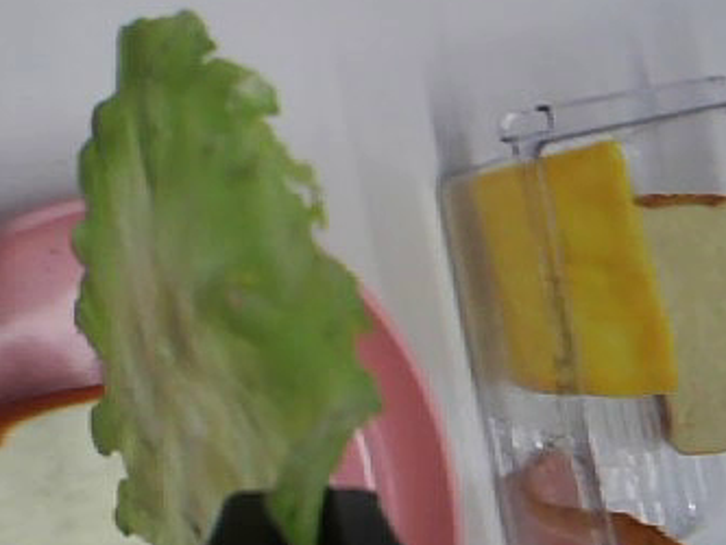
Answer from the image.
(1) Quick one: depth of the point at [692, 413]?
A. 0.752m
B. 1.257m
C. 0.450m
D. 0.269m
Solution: C.
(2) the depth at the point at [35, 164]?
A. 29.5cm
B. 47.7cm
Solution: A.
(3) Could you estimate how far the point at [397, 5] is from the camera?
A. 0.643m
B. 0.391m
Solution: B.
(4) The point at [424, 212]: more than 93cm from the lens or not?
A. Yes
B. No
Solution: B.
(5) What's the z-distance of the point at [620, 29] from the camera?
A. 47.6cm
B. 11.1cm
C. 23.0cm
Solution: A.
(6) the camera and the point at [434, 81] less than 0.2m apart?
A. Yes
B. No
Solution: B.
